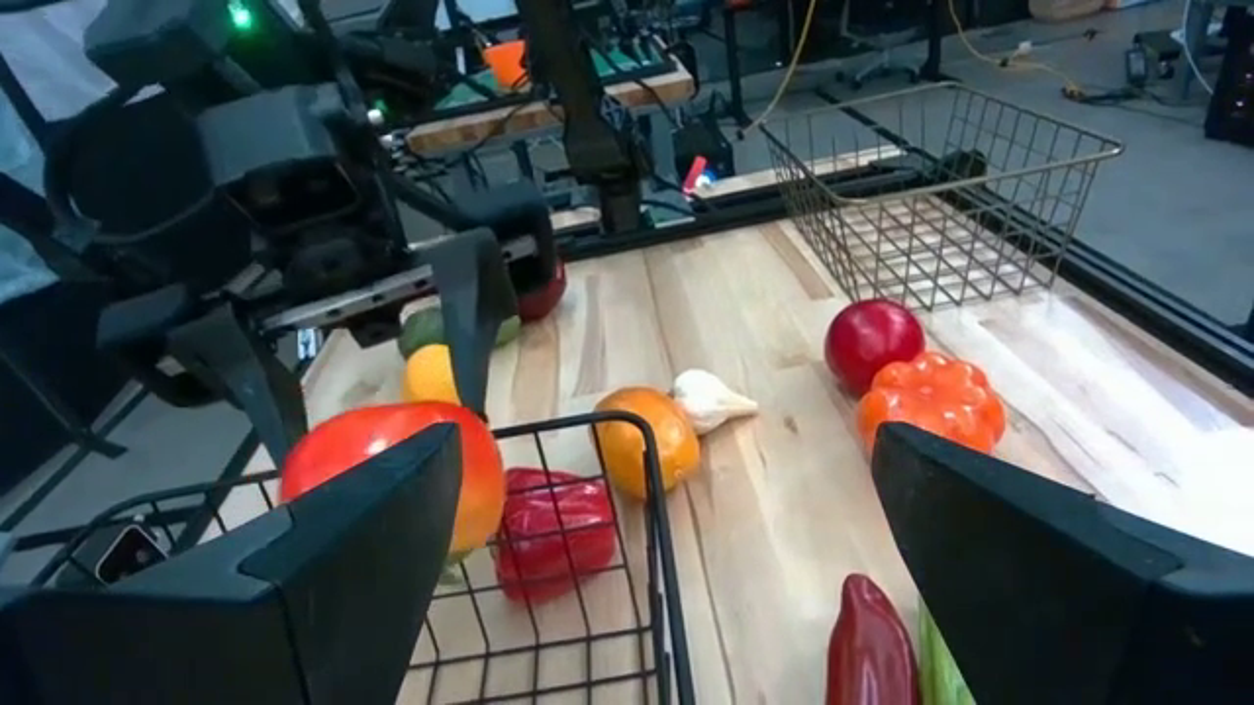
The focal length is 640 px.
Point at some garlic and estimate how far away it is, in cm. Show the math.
Location: (712, 404)
Opposite edges: (694, 369), (728, 420)
Span in pixels = √((728 − 694)² + (420 − 369)²) = 61 px
True span ≈ 4.3 cm
Depth = focal length × true span ÷ span in pixels = 640 × 4.3 ÷ 61 = 45.1 cm
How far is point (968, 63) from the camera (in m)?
4.083
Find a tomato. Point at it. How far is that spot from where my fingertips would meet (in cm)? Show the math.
Where the fingertips would meet: at (684, 455), depth ≈ 10.9 cm
Tomato: at (872, 331), depth ≈ 44.1 cm
Ahead = object depth − fingertip depth = 44.1 − 10.9 = 33.2 cm
Right of the fingertips ≈ 16.3 cm
Down from the fingertips ≈ -2.9 cm
Straight-line distance = √(ahead² + right² + down²) = √(33.2² + 16.3² + (-2.9)²) = 37.1 cm
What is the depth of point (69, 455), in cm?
227.5
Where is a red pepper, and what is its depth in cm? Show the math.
Location: (872, 672)
Opposite edges: (831, 639), (908, 639)
Span in pixels = 908 − 831 = 77 px
True span ≈ 3.2 cm
Depth = focal length × true span ÷ span in pixels = 640 × 3.2 ÷ 77 = 26.6 cm
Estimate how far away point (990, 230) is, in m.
0.644
